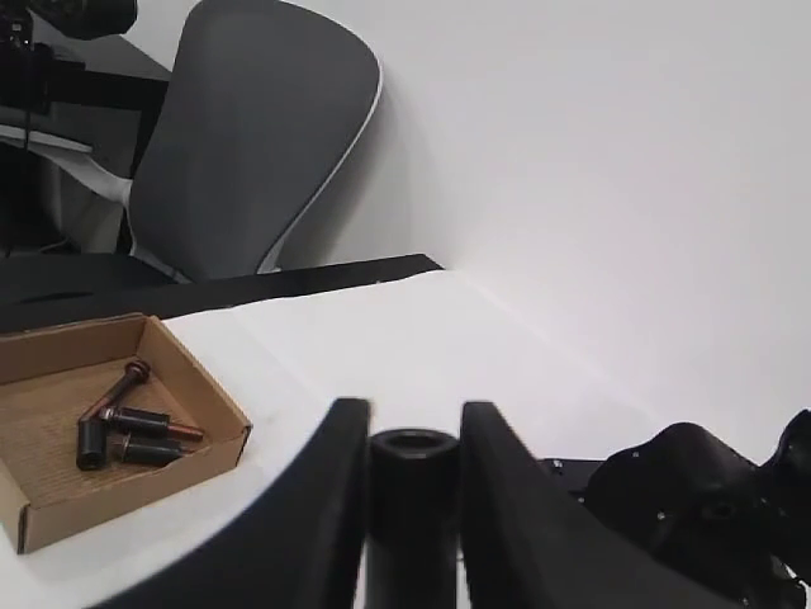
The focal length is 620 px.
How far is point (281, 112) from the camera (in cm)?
104.2
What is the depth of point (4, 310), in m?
0.55
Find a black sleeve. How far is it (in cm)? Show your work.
Position in the image: (412, 509)
Edge pixels: (369, 518), (457, 520)
Span in pixels = √((457 − 369)² + (520 − 518)²) = 88 px
True span ≈ 1.5 cm
Distance from the camera = focal length × true span / span in pixels = 620 × 1.5 / 88 = 10.6 cm
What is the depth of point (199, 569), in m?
0.07
